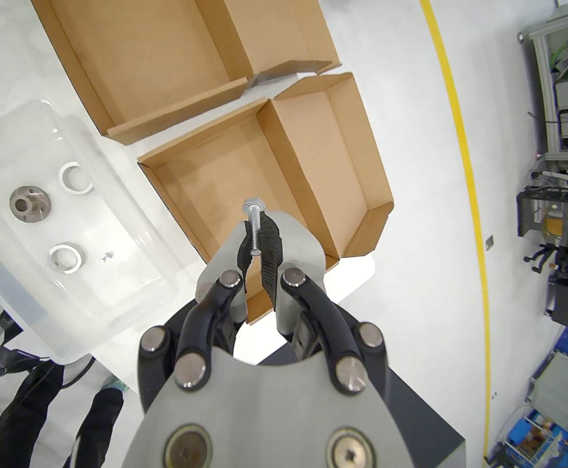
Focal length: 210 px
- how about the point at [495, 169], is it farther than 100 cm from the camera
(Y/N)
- Y
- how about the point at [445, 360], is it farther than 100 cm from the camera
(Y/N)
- Y
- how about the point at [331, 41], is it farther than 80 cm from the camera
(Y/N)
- N
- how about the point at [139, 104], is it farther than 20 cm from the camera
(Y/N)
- Y
